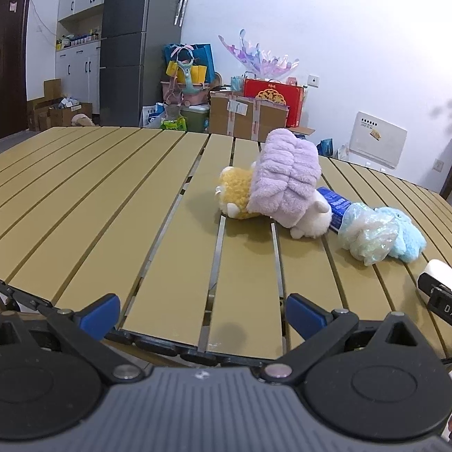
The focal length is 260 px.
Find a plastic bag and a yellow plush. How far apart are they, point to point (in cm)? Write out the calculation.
Plastic bag: at (366, 234), depth ≈ 22.0 cm
Yellow plush: at (235, 194), depth ≈ 25.8 cm
Gap across the image ≈ 13.4 cm
Depth gap = 25.8 - 22.0 = 3.8 cm
Straight-line distance = √(gap across the image² + depth gap²) = √(13.4² + 3.8²) = 13.9 cm
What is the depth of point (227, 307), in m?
0.19
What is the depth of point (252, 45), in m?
1.68
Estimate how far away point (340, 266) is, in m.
0.24
